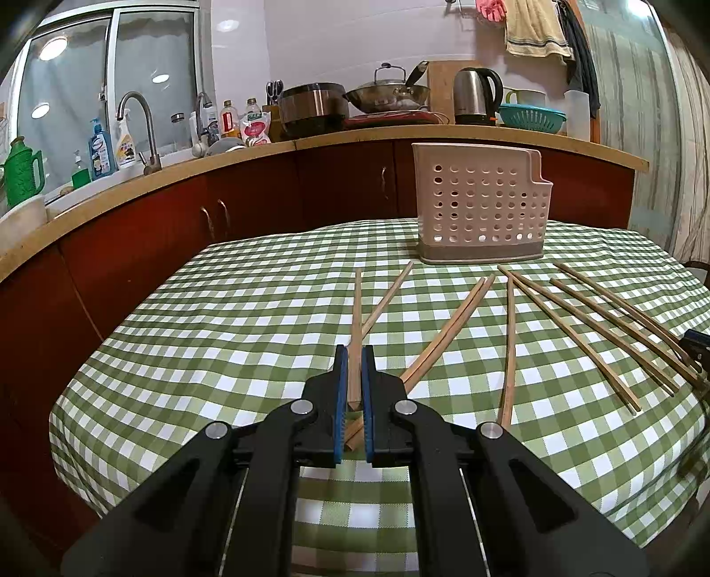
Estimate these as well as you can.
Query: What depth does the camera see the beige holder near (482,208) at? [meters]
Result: It's 0.284 m away.
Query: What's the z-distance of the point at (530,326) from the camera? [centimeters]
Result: Somewhere near 20.8 cm.
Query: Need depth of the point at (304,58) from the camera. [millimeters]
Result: It's 1115 mm away.
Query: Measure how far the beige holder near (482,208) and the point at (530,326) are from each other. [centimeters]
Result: About 14.8 cm.
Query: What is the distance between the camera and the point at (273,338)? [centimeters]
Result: Roughly 23.5 cm from the viewpoint.
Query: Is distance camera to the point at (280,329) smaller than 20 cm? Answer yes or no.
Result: No
